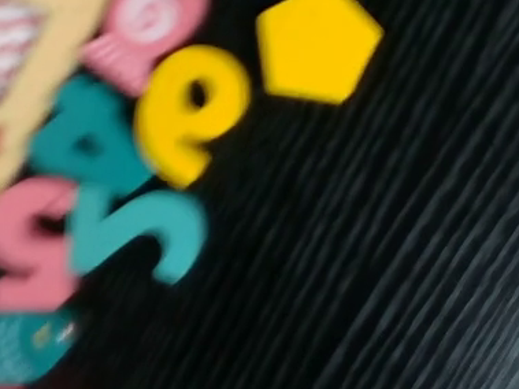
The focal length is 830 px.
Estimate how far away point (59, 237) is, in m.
0.250
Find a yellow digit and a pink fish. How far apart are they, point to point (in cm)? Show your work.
Yellow digit: at (189, 111), depth ≈ 25.0 cm
Pink fish: at (144, 19), depth ≈ 24.6 cm
Offset in the image plane ≈ 2.9 cm
Depth offset = 25.0 − 24.6 = 0.4 cm
Distance = √(offset in the image plane² + depth offset²) = √(2.9² + 0.4²) = 2.9 cm
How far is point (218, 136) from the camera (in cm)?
25.4
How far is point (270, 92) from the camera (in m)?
0.255
